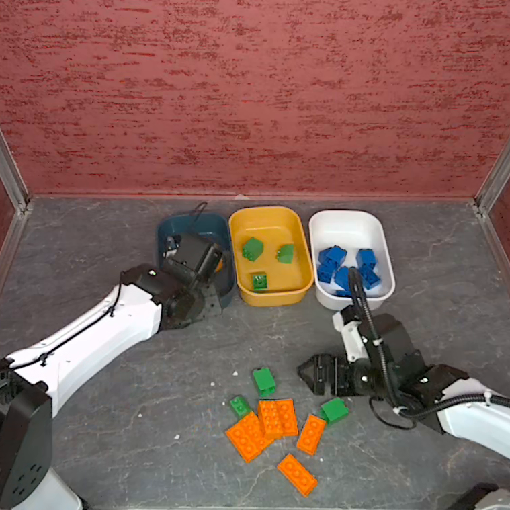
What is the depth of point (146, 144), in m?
1.14
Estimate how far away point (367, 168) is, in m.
1.20
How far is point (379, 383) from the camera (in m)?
0.72
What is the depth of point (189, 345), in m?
0.98
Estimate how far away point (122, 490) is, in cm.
81.4
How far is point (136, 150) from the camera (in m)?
1.16
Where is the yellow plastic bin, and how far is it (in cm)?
(272, 244), 113.3 cm
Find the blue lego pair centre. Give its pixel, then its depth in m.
(329, 260), 1.049 m
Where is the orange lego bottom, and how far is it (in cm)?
(290, 466), 83.1 cm
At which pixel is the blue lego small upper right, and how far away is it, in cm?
(366, 258), 108.9 cm
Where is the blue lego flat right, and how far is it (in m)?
(326, 267), 1.066 m
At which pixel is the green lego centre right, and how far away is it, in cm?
(265, 382), 90.5 cm
